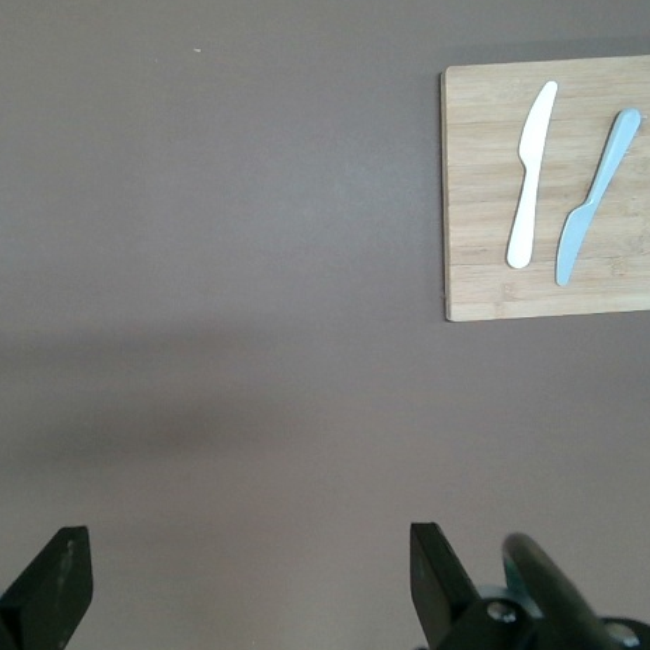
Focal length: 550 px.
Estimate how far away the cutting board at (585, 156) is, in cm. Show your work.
Actual size ≈ 23.6 cm
Endpoints: (580, 60), (594, 312)
Apparent size = √((594 - 580)² + (312 - 60)²) = 252 px
Depth = focal length · actual size / apparent size = 550 · 23.6 / 252 = 51.5 cm
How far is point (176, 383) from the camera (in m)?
0.55
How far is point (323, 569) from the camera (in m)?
0.58
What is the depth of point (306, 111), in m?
0.51
